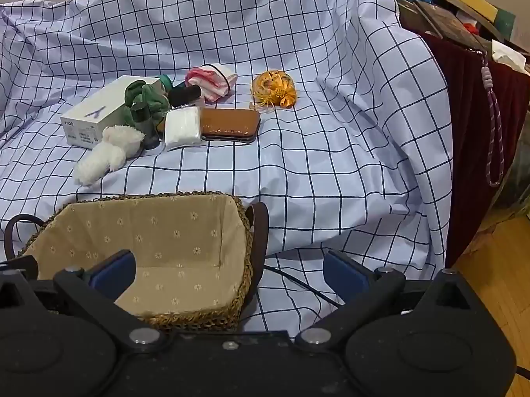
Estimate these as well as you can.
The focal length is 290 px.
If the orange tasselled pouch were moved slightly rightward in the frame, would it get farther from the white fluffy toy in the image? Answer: yes
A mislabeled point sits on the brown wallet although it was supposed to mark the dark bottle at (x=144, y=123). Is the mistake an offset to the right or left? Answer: right
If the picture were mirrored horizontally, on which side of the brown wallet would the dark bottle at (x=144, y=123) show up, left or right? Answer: right
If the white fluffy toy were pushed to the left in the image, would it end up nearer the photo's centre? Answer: no
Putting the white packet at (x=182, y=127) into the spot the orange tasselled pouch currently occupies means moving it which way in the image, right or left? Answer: right
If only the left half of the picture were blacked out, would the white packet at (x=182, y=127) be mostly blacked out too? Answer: yes
